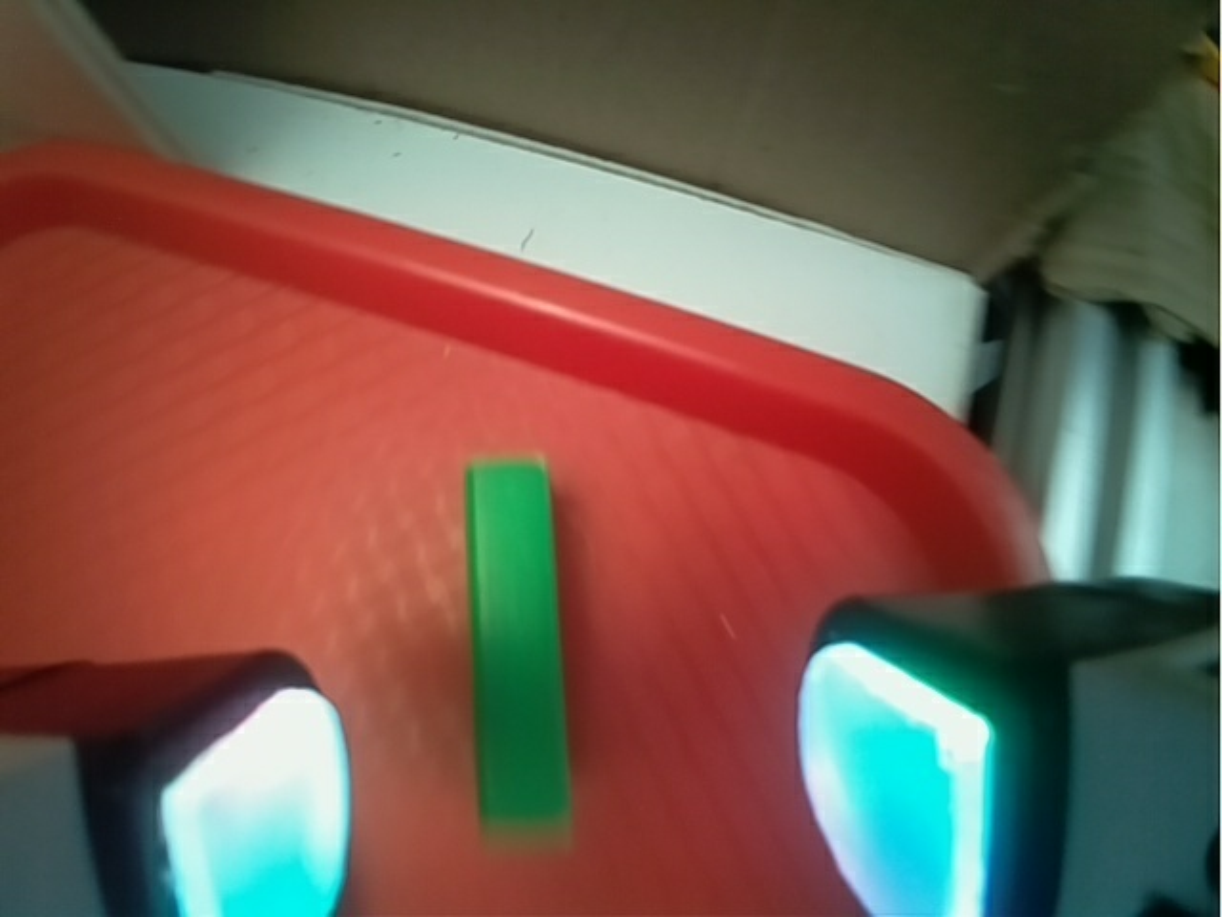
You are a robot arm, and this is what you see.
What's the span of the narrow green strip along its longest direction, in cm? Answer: 6.1
